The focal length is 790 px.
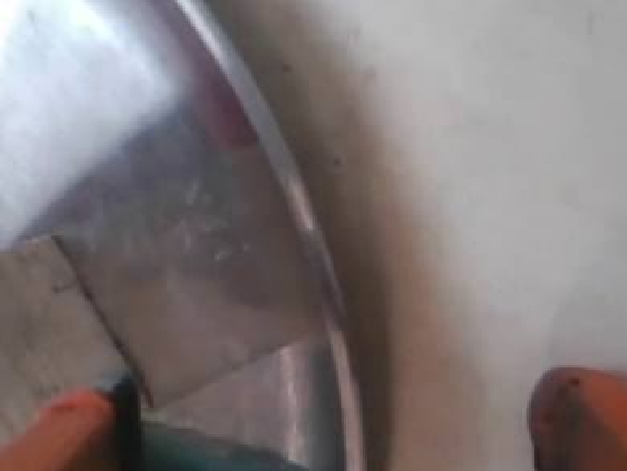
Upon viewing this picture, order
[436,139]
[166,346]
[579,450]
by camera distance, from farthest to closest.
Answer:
[166,346]
[436,139]
[579,450]

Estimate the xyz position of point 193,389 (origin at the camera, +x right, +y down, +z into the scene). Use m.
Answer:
(-0.028, 0.036, 0.187)

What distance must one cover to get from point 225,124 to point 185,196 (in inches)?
0.87

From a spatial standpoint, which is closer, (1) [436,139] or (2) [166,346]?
(1) [436,139]

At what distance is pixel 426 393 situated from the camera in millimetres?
162

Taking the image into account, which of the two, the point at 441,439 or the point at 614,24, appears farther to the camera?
the point at 441,439

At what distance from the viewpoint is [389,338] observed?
16.3cm

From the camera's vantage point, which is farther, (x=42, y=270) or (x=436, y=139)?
(x=42, y=270)

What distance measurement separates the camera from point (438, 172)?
147 millimetres

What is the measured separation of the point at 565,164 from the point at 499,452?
2.37 inches

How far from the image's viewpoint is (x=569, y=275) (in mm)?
140

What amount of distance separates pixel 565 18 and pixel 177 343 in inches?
4.37

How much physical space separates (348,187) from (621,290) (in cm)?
5.5

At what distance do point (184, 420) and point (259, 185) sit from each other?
6.6 centimetres

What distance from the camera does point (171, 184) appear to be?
173mm

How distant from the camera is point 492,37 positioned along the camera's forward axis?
13.5 cm

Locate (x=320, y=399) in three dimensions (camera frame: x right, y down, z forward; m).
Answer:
(0.002, 0.034, 0.165)

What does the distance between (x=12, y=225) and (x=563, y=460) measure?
0.148 metres

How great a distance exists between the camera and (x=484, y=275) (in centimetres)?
14.8

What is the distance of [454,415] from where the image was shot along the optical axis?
0.526 ft

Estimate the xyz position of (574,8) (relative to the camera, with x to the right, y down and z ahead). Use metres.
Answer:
(0.043, -0.037, 0.127)

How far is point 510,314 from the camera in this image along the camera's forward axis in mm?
148

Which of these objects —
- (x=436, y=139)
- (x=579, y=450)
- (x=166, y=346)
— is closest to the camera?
(x=579, y=450)
